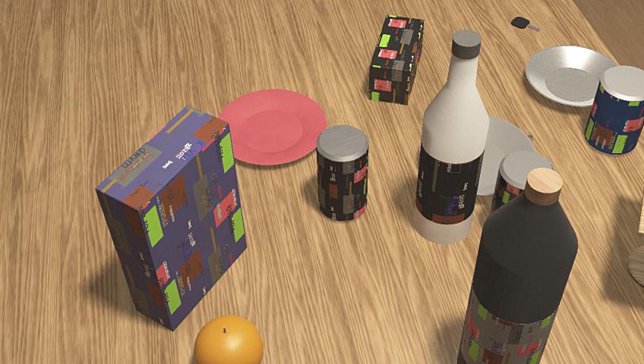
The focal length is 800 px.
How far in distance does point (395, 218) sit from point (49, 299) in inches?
17.87

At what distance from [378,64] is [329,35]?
19.5 centimetres

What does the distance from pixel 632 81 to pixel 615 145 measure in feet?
0.307

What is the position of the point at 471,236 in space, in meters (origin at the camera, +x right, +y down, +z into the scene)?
(0.195, 0.071, 1.045)

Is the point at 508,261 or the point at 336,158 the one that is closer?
the point at 508,261

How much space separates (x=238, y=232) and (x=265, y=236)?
61 millimetres

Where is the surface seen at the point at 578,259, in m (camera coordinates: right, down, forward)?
(0.326, 0.099, 1.015)

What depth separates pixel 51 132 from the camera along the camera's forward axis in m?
1.200

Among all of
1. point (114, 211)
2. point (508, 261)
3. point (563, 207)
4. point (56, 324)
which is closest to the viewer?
point (508, 261)

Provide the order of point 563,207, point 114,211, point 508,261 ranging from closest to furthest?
1. point 508,261
2. point 114,211
3. point 563,207

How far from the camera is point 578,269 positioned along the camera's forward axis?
100.4 cm

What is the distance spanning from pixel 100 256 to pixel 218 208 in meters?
0.206

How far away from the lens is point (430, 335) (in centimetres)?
94.3

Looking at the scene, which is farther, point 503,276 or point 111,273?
point 111,273

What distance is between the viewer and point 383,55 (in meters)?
1.199

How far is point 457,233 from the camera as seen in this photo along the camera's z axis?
1.025m

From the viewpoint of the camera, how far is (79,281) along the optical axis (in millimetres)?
1008

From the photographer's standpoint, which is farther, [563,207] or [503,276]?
[563,207]

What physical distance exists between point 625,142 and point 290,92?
49.3 cm

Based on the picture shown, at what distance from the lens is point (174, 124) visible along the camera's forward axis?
877 millimetres

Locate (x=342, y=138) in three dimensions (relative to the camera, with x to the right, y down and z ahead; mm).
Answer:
(25, -55, 1001)

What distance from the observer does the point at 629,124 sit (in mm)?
1092

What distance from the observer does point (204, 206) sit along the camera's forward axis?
90.3 centimetres
